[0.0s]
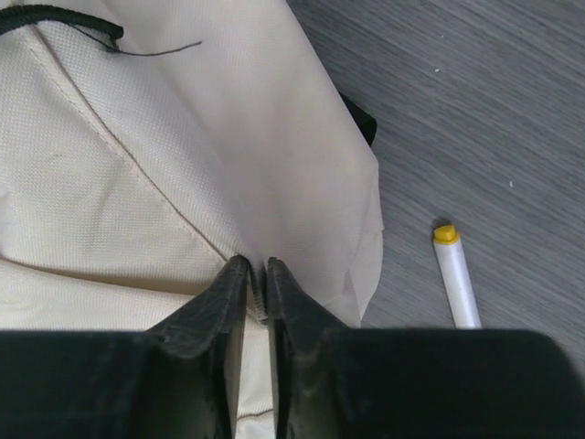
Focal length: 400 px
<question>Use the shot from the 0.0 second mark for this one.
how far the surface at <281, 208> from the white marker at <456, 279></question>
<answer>roughly 0.113 m</answer>
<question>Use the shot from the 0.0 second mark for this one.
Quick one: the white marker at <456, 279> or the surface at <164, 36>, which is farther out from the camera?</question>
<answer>It would be the white marker at <456, 279>.</answer>
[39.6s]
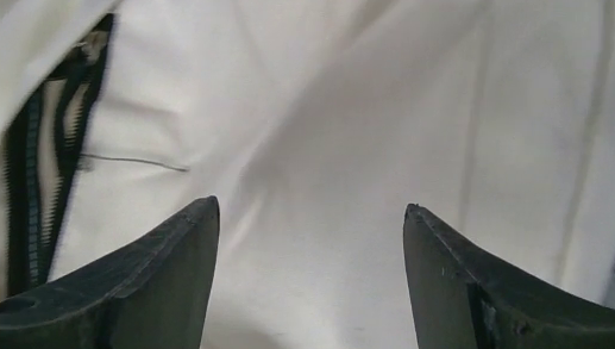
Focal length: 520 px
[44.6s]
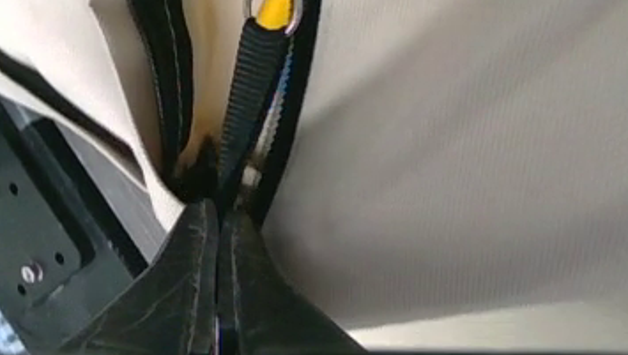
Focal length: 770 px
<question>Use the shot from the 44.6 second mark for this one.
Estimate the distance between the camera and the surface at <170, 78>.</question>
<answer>It's 0.158 m away.</answer>
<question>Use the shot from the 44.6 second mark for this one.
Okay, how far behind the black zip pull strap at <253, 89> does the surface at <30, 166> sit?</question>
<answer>Looks like 0.205 m.</answer>
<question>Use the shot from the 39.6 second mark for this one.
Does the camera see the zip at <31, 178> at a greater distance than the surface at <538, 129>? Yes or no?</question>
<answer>yes</answer>
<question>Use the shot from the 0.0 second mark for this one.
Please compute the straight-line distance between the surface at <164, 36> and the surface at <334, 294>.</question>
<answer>Best guess: 0.121 m.</answer>
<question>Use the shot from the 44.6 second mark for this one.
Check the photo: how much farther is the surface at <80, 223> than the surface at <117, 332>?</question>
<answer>I'd say 0.266 m.</answer>
